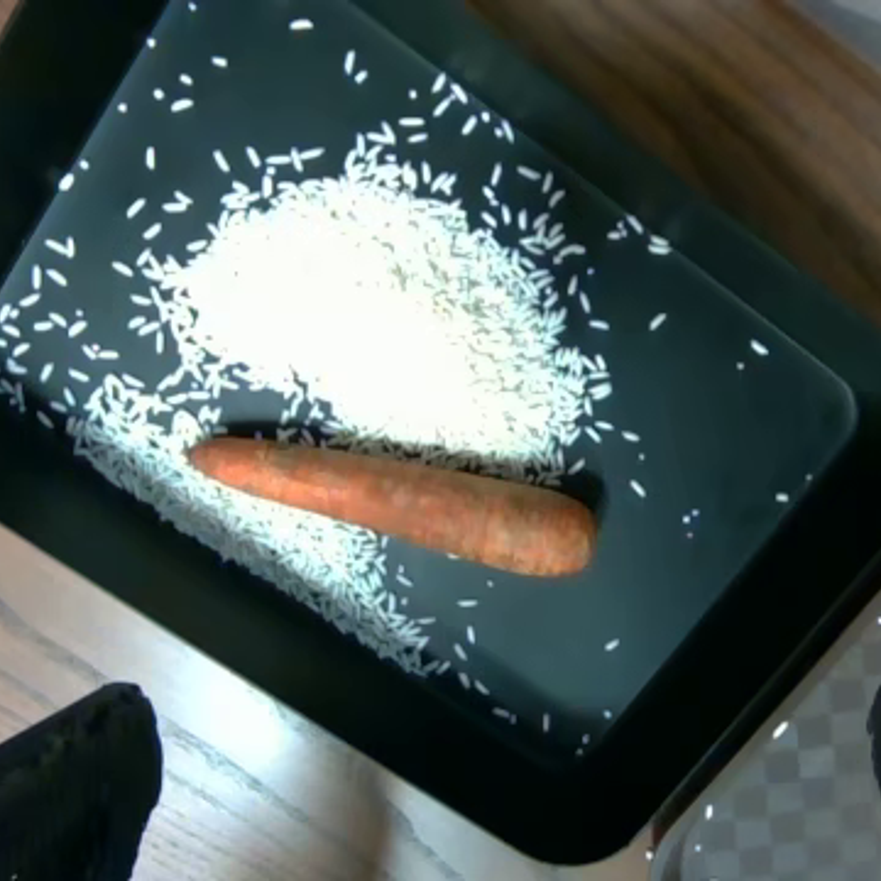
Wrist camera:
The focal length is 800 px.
Is the black tray at column 833, row 414 farther from the left or right edge of the photo?

left

Between saying the black tray at column 833, row 414 is on the photo's right and saying it is on the photo's left, which is accurate, the first or the second?

the first

